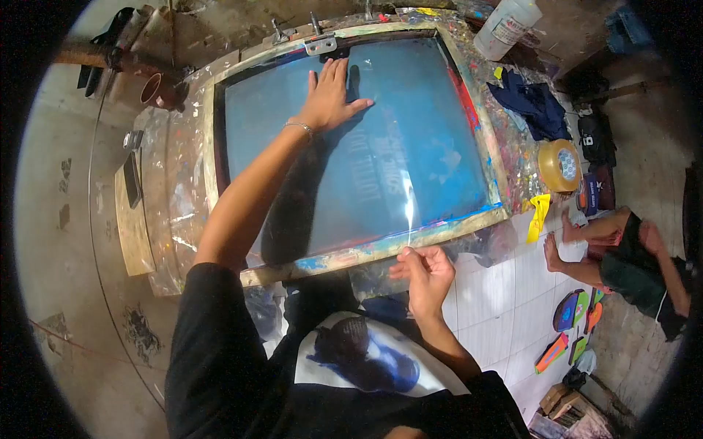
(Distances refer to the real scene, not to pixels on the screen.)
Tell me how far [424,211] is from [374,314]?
0.22 metres

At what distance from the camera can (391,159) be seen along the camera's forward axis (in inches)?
15.08

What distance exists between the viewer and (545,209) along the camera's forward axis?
39.1 cm

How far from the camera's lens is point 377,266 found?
0.39m

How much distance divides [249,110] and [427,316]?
0.50 m

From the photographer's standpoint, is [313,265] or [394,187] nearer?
[313,265]

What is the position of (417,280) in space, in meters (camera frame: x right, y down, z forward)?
(0.084, 0.089, 0.308)

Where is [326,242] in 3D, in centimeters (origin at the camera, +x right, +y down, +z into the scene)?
(-5.7, 4.1, 39.0)

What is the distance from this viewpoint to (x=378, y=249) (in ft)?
1.15

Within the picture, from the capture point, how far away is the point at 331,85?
0.33 meters

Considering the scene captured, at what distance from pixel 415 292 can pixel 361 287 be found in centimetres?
11.9

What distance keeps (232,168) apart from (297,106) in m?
0.18

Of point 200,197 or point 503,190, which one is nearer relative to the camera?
point 503,190

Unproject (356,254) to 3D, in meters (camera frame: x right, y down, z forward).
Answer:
(-0.005, 0.057, 0.352)

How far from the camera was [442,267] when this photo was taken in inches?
12.70

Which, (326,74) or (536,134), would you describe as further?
(536,134)

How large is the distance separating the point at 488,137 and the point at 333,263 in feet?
1.16

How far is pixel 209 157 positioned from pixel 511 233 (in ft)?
3.57

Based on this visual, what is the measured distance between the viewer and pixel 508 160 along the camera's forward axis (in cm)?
38.1

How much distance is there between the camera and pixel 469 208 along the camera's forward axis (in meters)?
0.39

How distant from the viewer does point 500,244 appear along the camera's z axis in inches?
34.67
